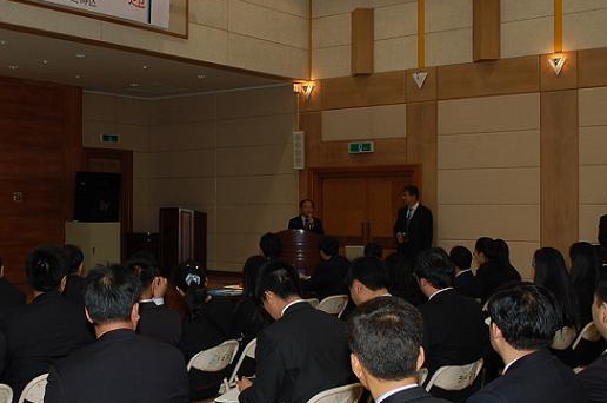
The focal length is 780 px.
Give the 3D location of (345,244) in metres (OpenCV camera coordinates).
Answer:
(0.60, 0.63, 11.68)

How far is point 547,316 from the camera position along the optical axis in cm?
249

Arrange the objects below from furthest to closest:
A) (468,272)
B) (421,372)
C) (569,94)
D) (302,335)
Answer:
1. (569,94)
2. (468,272)
3. (421,372)
4. (302,335)

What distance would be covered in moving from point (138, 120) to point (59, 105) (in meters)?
1.72

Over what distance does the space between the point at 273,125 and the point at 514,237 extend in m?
3.98

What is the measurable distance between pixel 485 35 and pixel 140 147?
20.0 ft

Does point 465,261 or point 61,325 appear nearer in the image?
point 61,325

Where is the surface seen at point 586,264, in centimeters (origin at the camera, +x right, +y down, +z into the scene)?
(198, 44, 581)

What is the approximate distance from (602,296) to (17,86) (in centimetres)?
1005

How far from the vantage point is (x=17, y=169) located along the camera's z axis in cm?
1131

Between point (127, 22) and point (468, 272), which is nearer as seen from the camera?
point (468, 272)

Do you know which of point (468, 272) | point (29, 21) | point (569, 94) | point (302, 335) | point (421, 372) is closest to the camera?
point (302, 335)

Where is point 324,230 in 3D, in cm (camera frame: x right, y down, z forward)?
(29, 43, 1173)

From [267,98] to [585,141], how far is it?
15.2 feet

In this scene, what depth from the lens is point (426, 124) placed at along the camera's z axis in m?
10.8

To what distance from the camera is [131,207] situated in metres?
13.1

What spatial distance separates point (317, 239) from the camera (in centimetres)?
966

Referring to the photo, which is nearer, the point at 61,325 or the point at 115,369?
the point at 115,369

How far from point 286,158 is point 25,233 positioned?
4114 millimetres

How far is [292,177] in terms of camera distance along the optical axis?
1198 cm

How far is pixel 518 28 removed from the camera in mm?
10241

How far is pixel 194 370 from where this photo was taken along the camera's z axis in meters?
4.03

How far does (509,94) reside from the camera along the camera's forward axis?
1029 centimetres
